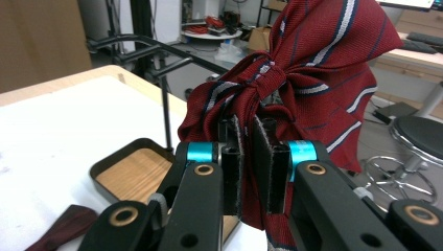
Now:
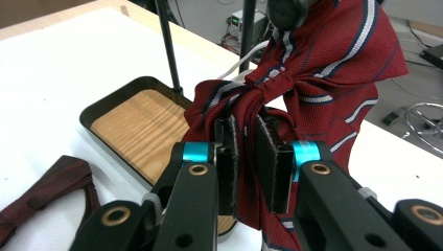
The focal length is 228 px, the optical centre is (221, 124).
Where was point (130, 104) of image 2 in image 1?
[128, 160]
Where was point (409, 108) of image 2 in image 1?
[367, 160]
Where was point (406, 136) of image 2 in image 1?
[368, 186]
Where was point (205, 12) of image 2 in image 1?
[187, 71]
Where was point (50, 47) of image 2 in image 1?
[58, 109]
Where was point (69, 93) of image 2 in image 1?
[75, 150]
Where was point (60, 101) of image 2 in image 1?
[66, 157]
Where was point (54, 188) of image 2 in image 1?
[68, 232]
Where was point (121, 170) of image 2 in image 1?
hidden
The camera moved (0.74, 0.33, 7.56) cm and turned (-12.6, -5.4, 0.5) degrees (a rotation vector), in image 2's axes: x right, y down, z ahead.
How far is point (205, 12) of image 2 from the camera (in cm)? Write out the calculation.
Match in image 1: (187, 71)
Lens distortion: small
With the camera's turn undone = (187, 71) rotated by (12.6, 5.4, -0.5) degrees = (206, 15)
Disparity in y = 15 − 12 = 3 px, too small to triangulate
Depth by eye ≈ 193.8 cm
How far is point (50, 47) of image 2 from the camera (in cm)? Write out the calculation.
Match in image 1: (58, 109)
Lens distortion: small
With the camera's turn undone = (58, 109) rotated by (12.6, 5.4, -0.5) degrees = (83, 61)
Disparity in x = 83 − 50 = 33 px
Pixels from centre = 83 − 221 = -138 px
Depth = (focal length × move right − pixels from centre × move ahead) / disparity = (228 × 0.74 − (-138) × 7.56) / 33 = (168.72 − (-1043.28)) / 33 = 1212 / 33 = 36.7 cm
